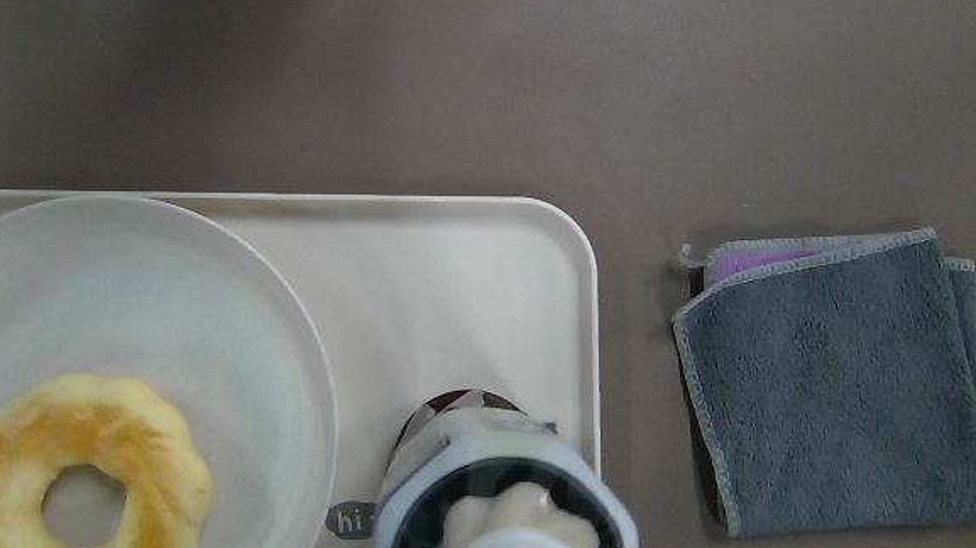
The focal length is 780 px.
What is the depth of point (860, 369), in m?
0.34
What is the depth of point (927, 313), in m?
0.35
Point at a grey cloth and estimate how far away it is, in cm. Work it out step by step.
Position in the image: (827, 357)
Opposite edges: (821, 241), (839, 528)
Size in the image = √((839 - 821)² + (528 - 241)²) = 288 px
Physical size ≈ 12.3 cm
Distance from the camera = focal length × physical size / size in the image = 780 × 12.3 / 288 = 33.3 cm
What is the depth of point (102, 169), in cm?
35.9
